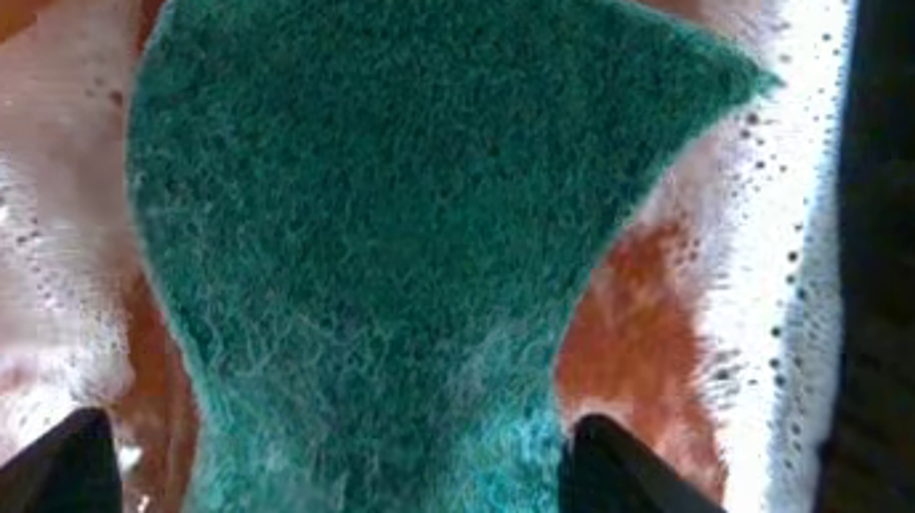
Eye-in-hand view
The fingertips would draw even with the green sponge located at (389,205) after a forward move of 0.5 inches.
